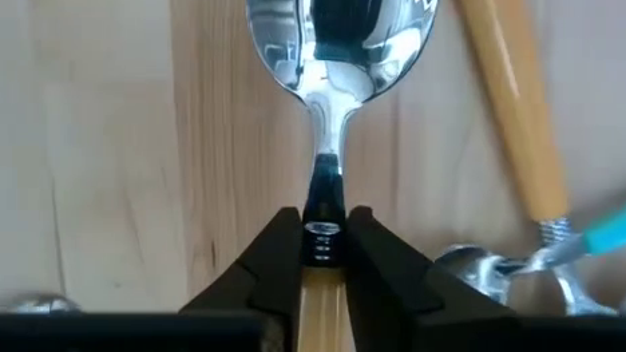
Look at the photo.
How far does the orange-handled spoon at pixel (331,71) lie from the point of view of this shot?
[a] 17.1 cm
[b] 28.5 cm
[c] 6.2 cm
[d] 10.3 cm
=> d
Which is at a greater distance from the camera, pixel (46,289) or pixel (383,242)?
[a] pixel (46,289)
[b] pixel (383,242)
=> a
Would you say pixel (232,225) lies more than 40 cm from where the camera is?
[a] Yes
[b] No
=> b
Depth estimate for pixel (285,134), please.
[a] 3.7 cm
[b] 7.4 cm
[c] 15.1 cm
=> c
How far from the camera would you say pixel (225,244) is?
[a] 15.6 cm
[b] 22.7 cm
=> a
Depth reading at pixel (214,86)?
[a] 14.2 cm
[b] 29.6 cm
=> a
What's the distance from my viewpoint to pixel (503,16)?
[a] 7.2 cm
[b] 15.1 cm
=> b
